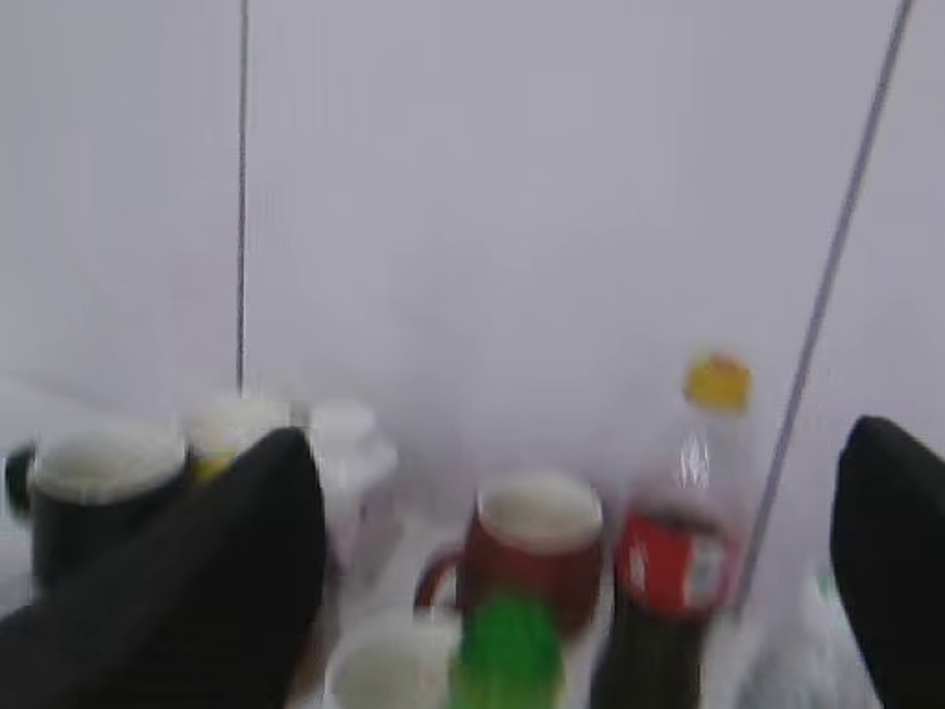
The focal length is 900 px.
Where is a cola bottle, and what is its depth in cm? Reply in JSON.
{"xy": [678, 552], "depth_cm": 41.3}
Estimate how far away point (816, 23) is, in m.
0.458
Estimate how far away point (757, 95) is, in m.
0.480
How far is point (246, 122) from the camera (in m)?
0.604
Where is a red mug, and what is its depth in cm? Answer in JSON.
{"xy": [536, 532], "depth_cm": 54.4}
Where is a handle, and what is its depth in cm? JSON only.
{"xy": [440, 565], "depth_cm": 54.9}
